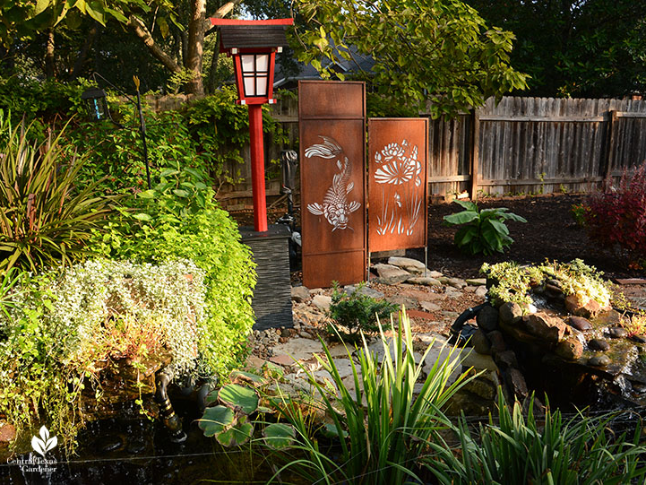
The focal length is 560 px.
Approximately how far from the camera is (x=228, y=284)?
323 cm

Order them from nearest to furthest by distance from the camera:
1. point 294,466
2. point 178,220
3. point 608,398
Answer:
point 294,466, point 608,398, point 178,220

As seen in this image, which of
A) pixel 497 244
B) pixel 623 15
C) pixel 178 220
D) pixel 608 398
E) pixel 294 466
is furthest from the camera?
pixel 623 15

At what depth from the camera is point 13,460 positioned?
2.26 meters

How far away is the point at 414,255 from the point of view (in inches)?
272

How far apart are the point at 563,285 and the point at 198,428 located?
7.22 feet

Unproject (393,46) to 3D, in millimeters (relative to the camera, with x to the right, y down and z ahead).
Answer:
(922, -2559, 7272)

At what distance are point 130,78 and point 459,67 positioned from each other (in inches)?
475

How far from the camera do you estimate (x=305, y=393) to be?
262 centimetres

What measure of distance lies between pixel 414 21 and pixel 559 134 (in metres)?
5.49

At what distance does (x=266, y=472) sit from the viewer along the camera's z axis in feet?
7.35

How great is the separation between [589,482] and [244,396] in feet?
4.23

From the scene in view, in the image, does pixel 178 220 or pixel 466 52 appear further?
pixel 466 52

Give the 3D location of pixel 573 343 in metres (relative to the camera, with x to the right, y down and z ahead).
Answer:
(1.23, 0.50, 2.75)

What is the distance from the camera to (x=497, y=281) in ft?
11.4

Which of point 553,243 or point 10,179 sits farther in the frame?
point 553,243

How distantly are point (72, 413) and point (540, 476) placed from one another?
1.92 meters

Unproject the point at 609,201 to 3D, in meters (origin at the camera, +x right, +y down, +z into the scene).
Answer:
(3.01, -0.43, 5.92)

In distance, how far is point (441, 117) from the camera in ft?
31.3

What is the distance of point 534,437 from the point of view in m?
1.78

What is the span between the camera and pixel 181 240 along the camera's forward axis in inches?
123

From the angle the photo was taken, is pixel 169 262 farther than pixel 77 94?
No

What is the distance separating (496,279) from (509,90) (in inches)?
171
